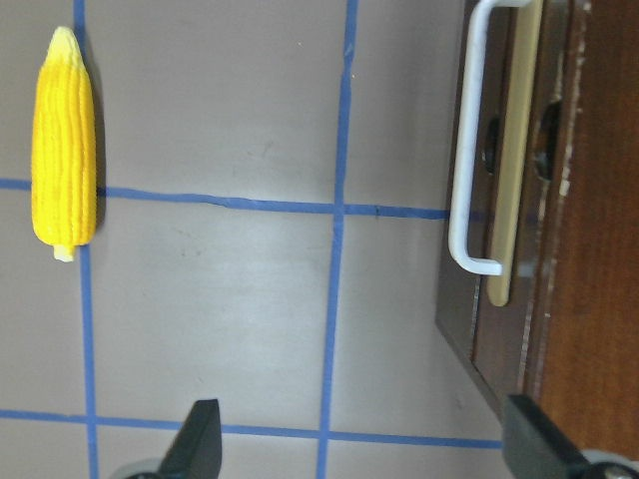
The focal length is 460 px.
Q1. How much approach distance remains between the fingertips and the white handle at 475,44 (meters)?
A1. about 0.125 meters

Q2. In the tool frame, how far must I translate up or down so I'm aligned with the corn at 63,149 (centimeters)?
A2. up 10.9 centimeters

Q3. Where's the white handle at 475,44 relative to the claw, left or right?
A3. right

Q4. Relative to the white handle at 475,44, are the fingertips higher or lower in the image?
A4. lower

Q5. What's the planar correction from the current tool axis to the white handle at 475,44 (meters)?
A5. right 0.075 meters and up 0.158 meters

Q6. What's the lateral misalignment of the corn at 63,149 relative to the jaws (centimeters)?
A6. left 23.5 centimeters

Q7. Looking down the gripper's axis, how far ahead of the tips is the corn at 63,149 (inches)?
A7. about 9.7 inches

